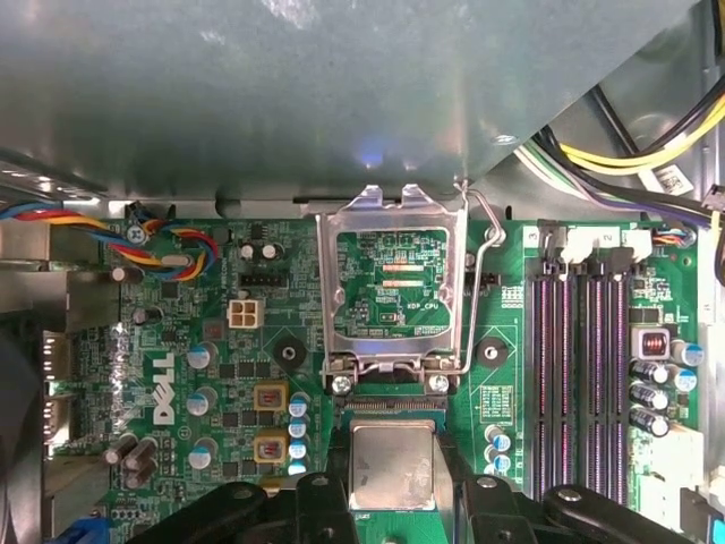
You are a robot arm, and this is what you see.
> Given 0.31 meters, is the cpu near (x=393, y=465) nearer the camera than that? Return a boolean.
True
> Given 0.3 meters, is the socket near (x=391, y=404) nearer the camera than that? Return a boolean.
True
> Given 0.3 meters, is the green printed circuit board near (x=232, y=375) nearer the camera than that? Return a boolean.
True
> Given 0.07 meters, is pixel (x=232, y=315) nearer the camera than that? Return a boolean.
False
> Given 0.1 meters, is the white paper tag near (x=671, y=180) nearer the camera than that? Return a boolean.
False
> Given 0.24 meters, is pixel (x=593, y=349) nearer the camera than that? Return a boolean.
True
